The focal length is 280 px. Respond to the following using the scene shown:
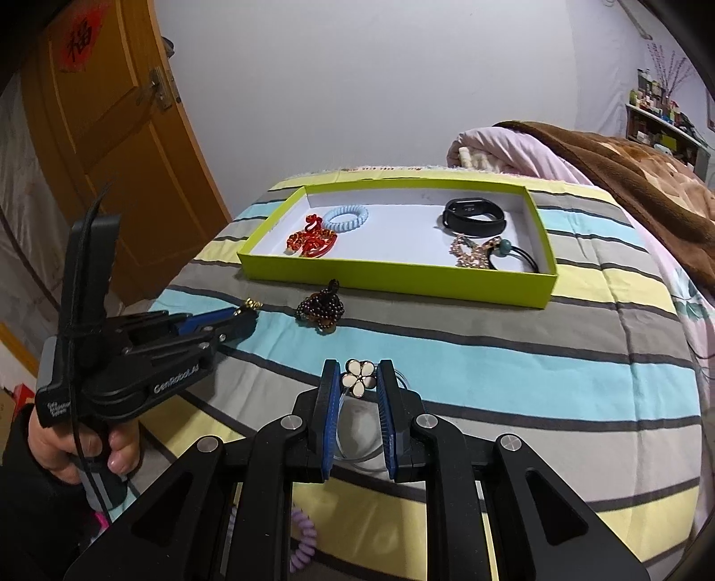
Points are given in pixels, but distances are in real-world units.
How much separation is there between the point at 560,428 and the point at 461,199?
0.234m

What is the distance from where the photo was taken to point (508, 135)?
0.470m

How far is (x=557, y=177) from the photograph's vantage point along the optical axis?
1.208 ft

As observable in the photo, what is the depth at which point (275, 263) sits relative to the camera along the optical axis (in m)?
0.234

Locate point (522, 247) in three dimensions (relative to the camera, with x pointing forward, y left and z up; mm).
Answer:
(219, -156, 49)

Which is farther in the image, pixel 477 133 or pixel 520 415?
pixel 477 133

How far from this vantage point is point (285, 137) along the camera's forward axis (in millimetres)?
1079

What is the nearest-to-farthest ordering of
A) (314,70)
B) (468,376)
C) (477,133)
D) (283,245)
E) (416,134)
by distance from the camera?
(468,376) → (283,245) → (477,133) → (314,70) → (416,134)

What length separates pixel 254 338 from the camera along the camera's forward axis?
8.35 inches

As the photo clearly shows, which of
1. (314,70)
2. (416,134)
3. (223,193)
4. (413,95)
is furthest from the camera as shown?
(223,193)

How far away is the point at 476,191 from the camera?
0.266 metres

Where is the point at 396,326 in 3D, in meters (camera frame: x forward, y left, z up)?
(0.193, -0.029, -0.018)

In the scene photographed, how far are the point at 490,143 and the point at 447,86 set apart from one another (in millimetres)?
762

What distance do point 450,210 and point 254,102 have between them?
46.71 inches

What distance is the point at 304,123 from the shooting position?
3.409 feet

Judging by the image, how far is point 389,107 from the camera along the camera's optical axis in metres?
1.012

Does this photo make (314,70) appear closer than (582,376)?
No

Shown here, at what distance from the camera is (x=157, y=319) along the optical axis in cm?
17.6

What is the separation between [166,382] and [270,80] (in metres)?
1.282

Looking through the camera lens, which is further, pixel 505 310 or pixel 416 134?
pixel 416 134

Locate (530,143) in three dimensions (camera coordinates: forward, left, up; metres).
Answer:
(0.426, -0.373, 0.333)

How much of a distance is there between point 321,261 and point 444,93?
1.262m

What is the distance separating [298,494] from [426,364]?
0.366 feet
